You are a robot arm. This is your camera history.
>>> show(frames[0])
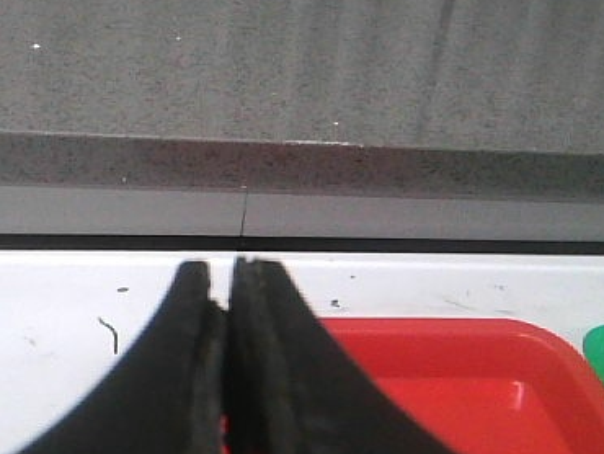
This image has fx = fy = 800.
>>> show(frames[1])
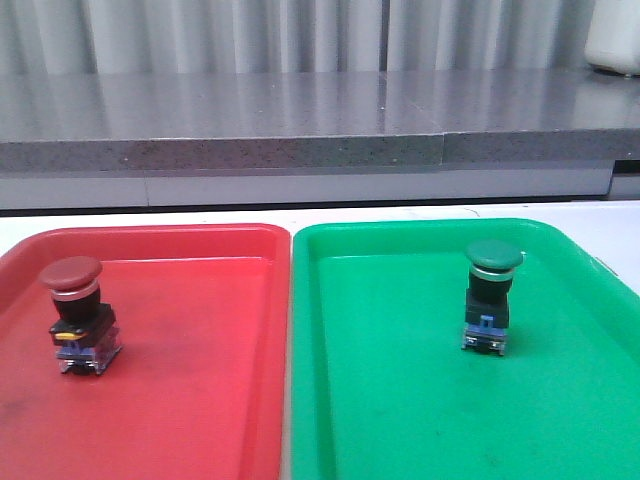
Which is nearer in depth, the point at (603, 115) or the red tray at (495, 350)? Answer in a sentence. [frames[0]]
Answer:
From the camera's viewpoint, the closer of the point at (603, 115) and the red tray at (495, 350) is the red tray at (495, 350).
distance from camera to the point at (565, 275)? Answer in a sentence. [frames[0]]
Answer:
The camera sees the point at (565, 275) at a depth of 25.2 inches.
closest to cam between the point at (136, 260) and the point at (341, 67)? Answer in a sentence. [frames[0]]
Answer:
Weighing the point at (136, 260) against the point at (341, 67) for camera distance, the nearer is the point at (136, 260).
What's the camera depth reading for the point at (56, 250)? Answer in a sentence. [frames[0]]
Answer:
In camera coordinates, the point at (56, 250) has a depth of 22.5 inches.
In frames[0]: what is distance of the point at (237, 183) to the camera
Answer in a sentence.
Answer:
The point at (237, 183) is at a depth of 22.4 inches.
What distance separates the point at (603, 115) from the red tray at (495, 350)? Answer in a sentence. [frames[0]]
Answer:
Taking depth into account, the point at (603, 115) and the red tray at (495, 350) are 10.1 inches apart.
